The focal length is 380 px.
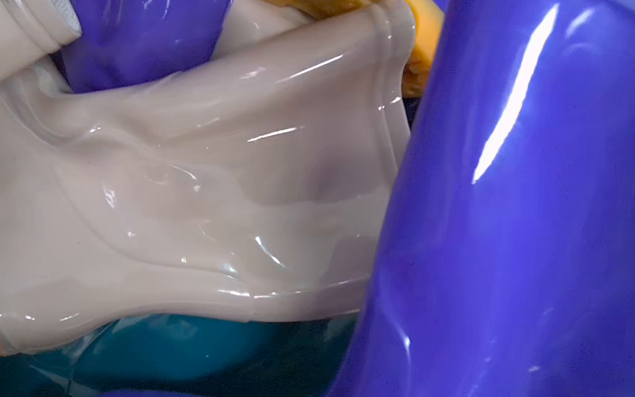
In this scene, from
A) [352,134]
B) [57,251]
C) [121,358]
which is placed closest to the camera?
[57,251]

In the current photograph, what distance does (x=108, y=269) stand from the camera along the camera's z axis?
16.2cm

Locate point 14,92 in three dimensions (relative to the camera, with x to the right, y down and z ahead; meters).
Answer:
(-0.165, -0.055, 0.185)

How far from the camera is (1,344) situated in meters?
0.142

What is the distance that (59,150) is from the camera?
7.04 inches

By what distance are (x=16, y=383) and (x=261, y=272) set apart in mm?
139

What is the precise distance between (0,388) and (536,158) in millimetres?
243

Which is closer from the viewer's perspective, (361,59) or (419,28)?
(361,59)

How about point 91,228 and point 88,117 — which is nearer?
point 91,228

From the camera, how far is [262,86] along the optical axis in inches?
8.25

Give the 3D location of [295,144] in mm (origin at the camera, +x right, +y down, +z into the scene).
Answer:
(-14, -28, 218)

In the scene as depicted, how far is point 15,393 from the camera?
15.9 centimetres

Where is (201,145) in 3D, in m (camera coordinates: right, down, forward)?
(-0.066, -0.028, 0.206)

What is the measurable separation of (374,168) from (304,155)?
4.2cm

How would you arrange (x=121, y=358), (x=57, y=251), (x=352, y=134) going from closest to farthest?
(x=57, y=251) → (x=121, y=358) → (x=352, y=134)

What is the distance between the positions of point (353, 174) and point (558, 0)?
125 millimetres

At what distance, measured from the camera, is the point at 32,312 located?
145 millimetres

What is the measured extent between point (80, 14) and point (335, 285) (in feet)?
0.602

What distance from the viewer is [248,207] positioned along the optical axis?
0.667 ft

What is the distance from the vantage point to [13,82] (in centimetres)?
18.6

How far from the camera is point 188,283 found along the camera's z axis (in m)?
0.176

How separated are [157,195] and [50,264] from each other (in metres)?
0.060
